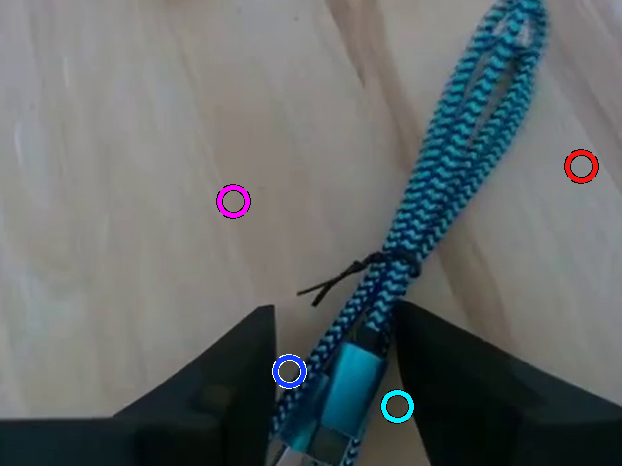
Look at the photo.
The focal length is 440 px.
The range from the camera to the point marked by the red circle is 107 mm.
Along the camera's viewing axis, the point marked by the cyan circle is 99 mm out.
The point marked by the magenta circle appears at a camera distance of 115 mm.
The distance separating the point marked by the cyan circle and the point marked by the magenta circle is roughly 64 mm.
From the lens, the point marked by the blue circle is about 105 mm away.
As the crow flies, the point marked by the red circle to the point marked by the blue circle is 85 mm.
